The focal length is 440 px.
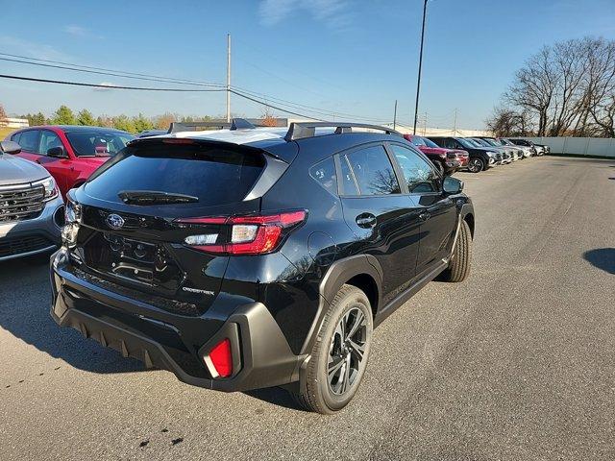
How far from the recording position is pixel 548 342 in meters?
3.59

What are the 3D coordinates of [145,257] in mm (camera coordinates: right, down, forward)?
(-865, 146, 2330)

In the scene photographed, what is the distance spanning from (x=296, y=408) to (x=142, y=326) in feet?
3.45

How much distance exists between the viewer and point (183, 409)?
2.62 m

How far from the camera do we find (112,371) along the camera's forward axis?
118 inches

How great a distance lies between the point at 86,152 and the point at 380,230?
630 centimetres

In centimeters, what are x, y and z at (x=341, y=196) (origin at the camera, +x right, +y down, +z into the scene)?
(21, -21, 268)

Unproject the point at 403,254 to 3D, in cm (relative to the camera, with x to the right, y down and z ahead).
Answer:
(72, 18, 329)

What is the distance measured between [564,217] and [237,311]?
31.0 feet

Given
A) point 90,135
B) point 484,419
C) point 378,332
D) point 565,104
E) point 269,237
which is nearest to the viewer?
point 269,237

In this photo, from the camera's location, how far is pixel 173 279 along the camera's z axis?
88.4 inches

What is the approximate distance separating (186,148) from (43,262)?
3865mm

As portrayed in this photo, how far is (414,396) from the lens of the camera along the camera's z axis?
280cm

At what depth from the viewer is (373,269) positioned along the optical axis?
2.81 meters

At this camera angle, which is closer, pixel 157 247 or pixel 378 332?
pixel 157 247

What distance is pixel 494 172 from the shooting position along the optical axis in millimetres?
22344

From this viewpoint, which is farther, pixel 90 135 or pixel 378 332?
pixel 90 135

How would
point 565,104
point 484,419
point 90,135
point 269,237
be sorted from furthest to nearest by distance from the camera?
point 565,104, point 90,135, point 484,419, point 269,237

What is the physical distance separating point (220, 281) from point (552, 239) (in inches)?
270

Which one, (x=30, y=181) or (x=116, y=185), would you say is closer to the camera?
(x=116, y=185)

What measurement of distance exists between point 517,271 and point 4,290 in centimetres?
580

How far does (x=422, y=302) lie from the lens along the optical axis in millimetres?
4395

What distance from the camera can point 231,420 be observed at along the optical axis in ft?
8.33
